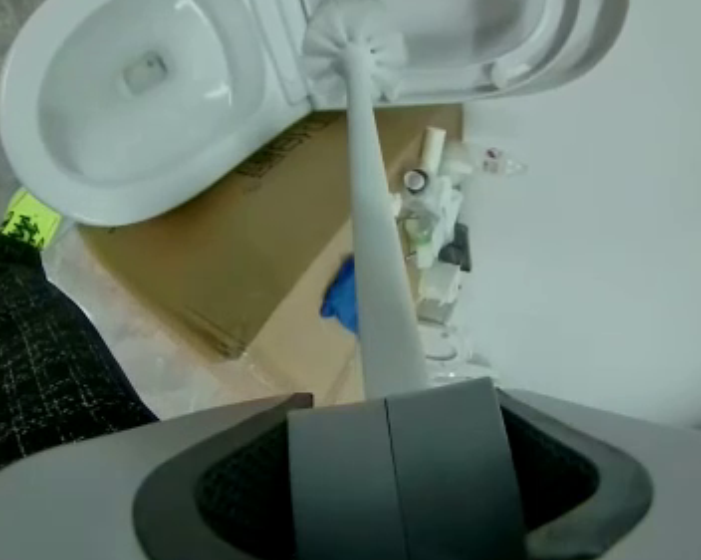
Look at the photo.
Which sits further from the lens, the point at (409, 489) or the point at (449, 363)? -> the point at (449, 363)
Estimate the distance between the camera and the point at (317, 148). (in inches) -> 21.5 inches
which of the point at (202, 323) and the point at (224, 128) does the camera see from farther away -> the point at (224, 128)
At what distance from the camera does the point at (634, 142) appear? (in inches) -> 19.1 inches
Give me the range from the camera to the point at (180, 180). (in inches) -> 17.0 inches
